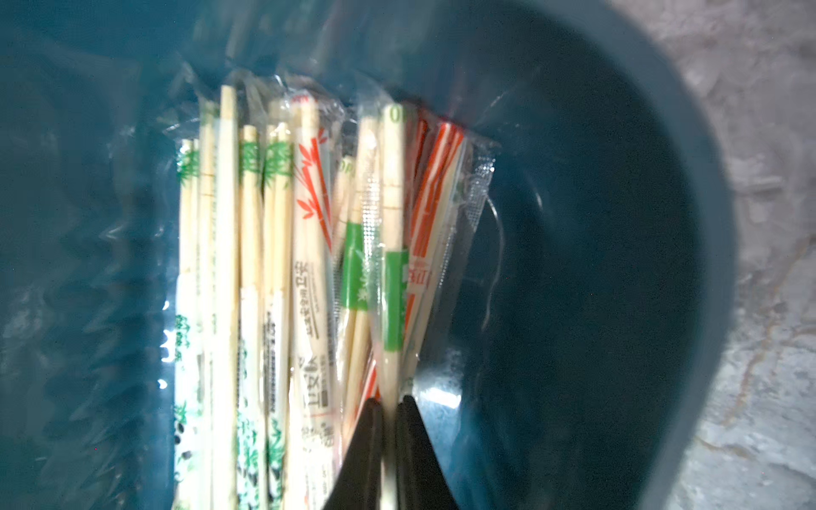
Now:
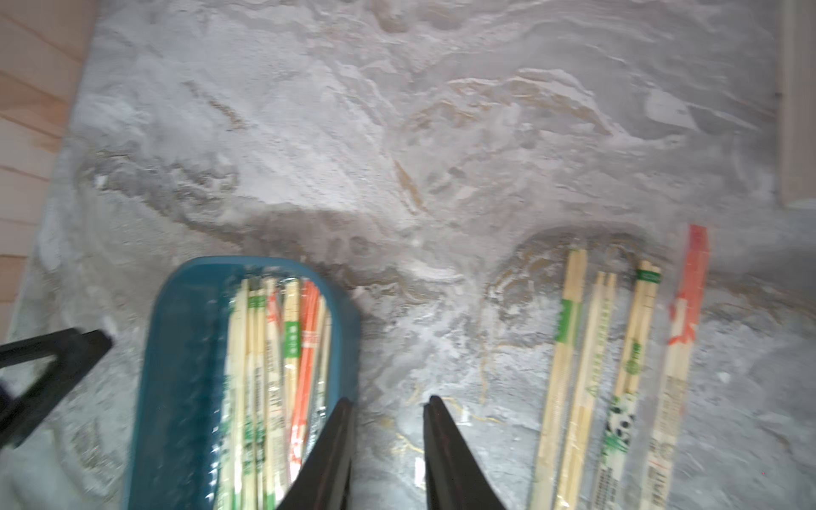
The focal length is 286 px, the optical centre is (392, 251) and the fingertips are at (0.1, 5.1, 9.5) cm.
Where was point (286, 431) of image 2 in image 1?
[341, 454]
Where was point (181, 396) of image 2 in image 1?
[67, 355]
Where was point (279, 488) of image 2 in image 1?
out of view
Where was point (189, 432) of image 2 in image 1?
[98, 425]
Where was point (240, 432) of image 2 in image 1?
[226, 443]
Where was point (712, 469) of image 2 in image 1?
out of view
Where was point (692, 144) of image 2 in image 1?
out of view
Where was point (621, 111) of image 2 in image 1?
out of view
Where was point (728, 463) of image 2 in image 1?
out of view
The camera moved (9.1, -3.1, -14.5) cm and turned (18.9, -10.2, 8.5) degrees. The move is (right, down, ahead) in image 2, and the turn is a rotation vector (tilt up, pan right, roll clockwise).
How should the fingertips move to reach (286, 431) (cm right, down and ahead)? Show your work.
In image 1: (341, 454)
Lens distortion: small
Without the rotation = (341, 454) rotated by (-18.9, 10.2, -8.5) degrees = (434, 649)
Shift in y = 649 - 431 = 218 px
Pixels from centre = 649 - 251 = 398 px
Depth = (focal length · move down - pixels from centre · move ahead) / shift = (286 · (-3.1) - 398 · (-14.5)) / 218 = (-886.6 - (-5771)) / 218 = 4884.4 / 218 = 22.4 cm
Right of the camera ≈ -8.3 cm
Down from the camera ≈ 13.2 cm
Offset = (right, down, depth) - fingertips = (-8.3, 13.2, 22.4) - (0.1, 5.1, 9.5) = (-8.4, 8.1, 12.9) cm
Between the fingers? no
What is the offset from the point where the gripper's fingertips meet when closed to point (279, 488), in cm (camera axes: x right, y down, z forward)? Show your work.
In image 1: out of view, so can't triangulate
Depth by eye ≈ 21.5 cm
Right of the camera ≈ -8.5 cm
Down from the camera ≈ 16.6 cm
Offset = (right, down, depth) - fingertips = (-8.5, 16.6, 21.5) - (0.1, 5.1, 9.5) = (-8.6, 11.5, 12.0) cm
Between the fingers? no
